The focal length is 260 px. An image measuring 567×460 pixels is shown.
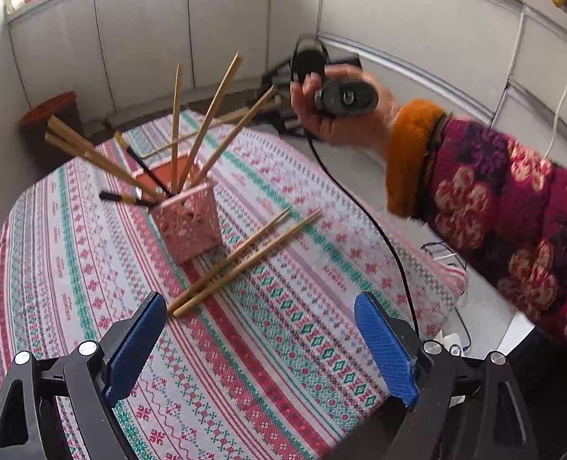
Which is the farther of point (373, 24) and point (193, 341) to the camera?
point (373, 24)

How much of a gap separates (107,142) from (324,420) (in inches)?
23.72

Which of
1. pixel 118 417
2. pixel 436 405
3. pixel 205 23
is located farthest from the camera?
pixel 205 23

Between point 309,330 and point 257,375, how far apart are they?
0.233 feet

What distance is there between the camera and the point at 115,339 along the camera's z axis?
0.070 meters

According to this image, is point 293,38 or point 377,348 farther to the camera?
point 293,38

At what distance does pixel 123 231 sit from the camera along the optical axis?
0.312 meters

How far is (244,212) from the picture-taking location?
13.93 inches

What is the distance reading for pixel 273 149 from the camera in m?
0.460

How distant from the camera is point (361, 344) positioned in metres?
0.248

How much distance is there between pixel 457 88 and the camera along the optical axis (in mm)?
498

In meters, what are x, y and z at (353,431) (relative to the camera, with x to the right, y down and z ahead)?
(0.071, 0.192, 0.187)

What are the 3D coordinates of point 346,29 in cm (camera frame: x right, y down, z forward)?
(23.9, -70.1, 69.8)

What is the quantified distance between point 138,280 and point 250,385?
0.576 feet

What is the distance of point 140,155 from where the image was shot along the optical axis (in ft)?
1.387

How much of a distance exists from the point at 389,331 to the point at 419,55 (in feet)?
2.579

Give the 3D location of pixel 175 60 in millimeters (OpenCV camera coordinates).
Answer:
(-479, -782, 933)

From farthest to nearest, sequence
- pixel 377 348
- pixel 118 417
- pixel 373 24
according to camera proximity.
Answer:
pixel 373 24, pixel 118 417, pixel 377 348

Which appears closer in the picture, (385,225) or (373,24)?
(385,225)

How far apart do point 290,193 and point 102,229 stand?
28.5 cm

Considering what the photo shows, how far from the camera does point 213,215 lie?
28.0cm

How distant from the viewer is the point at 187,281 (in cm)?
27.8

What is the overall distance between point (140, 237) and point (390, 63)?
0.819m
